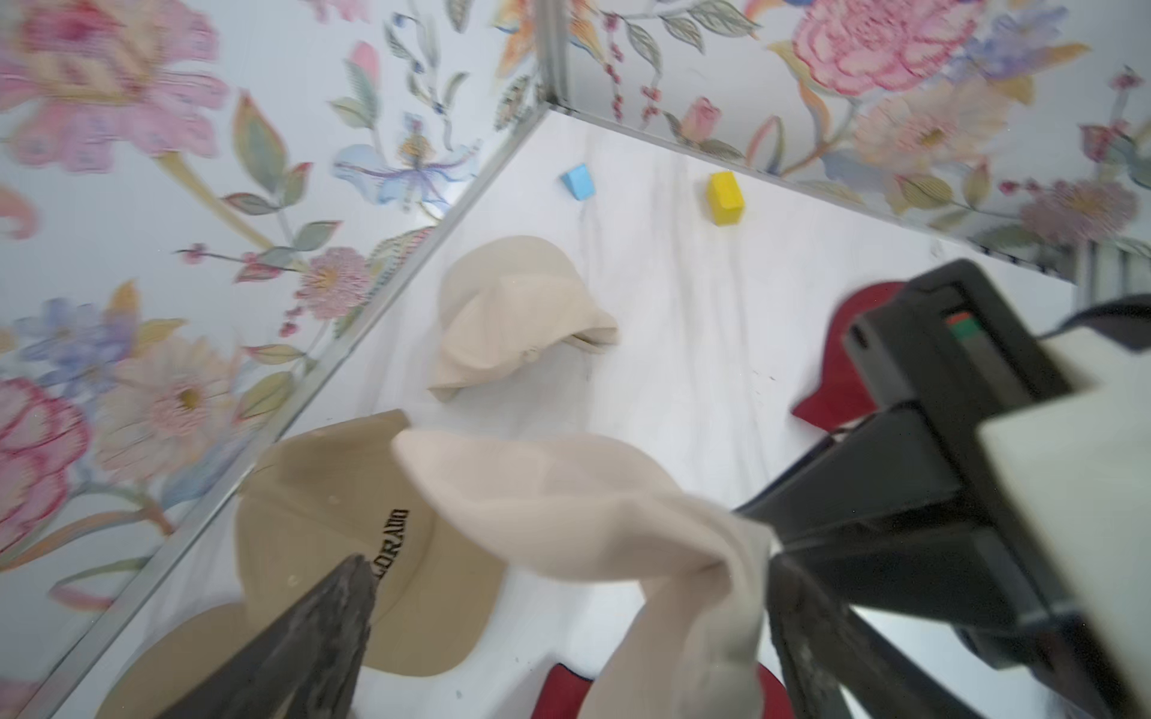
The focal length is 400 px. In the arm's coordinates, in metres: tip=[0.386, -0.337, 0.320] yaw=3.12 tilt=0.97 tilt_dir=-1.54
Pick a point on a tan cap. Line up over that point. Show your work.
Tan cap: at (330, 500)
Where the gripper would land: (596, 583)
Gap right in the image ≈ -0.206 m
Gap up in the image ≈ 0.055 m
Image right, in the arm's axes = (cos(yaw), sin(yaw)) = (cos(3.12), sin(3.12)) = (-1.000, 0.022)
Image up, in the arm's axes = (-sin(yaw), cos(yaw)) = (-0.022, -1.000)
Move = gap right * image right + gap up * image up = -0.206 * (-1.000, 0.022) + 0.055 * (-0.022, -1.000) = (0.205, -0.060) m
Goal = tip + move = (0.386, -0.337) + (0.205, -0.060) = (0.591, -0.397) m
Length of the move = sqrt(0.205^2 + (-0.060)^2) = 0.214 m
Already lined up (within 0.02 m)? 0.214 >= 0.02, so no
